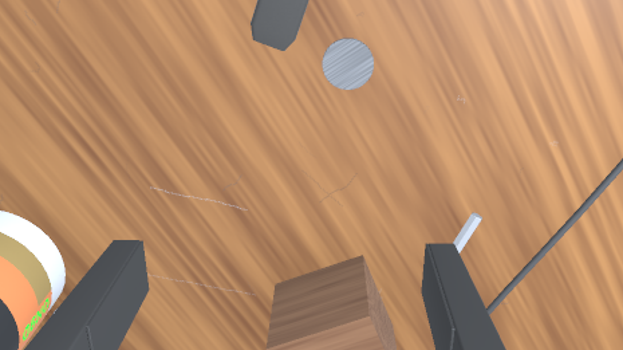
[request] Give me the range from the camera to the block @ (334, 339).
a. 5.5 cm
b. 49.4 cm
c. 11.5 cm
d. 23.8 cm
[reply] d
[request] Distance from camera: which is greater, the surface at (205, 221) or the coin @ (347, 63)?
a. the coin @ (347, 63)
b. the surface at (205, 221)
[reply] b
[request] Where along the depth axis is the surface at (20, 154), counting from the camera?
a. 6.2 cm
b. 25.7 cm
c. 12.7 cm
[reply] b
